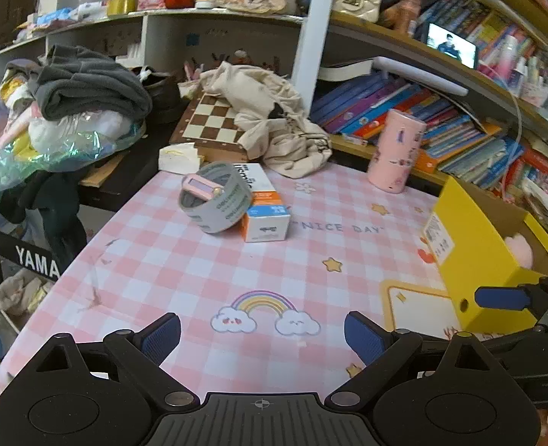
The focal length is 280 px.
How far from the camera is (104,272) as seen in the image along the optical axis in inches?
10.78

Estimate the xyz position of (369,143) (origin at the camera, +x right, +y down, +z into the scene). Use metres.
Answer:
(0.242, -0.205, 0.675)

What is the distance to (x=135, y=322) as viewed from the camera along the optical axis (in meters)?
0.236

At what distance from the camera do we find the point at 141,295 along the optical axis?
26.3 centimetres

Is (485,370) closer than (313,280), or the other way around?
(485,370)

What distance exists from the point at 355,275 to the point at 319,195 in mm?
187

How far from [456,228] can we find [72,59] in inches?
26.21

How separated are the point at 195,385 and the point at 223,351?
42 millimetres

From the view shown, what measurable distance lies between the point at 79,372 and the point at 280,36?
0.918 meters

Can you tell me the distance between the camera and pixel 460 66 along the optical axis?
46.7 centimetres

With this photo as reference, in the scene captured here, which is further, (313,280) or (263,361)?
(313,280)

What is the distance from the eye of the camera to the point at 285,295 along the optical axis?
301 millimetres

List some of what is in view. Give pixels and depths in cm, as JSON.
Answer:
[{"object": "grey tape roll", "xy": [221, 198], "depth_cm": 31.3}, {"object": "pink cylindrical tin", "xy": [396, 152], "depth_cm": 52.3}, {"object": "pink checked tablecloth", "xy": [171, 258], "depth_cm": 31.2}]

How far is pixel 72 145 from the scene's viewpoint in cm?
29.8

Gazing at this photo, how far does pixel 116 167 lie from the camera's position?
0.425m

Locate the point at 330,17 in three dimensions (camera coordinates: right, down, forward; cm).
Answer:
(11.8, -42.7, 46.7)

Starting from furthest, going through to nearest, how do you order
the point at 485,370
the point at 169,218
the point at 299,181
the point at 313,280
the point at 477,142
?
1. the point at 477,142
2. the point at 299,181
3. the point at 169,218
4. the point at 313,280
5. the point at 485,370

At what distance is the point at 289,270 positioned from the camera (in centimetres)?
33.3
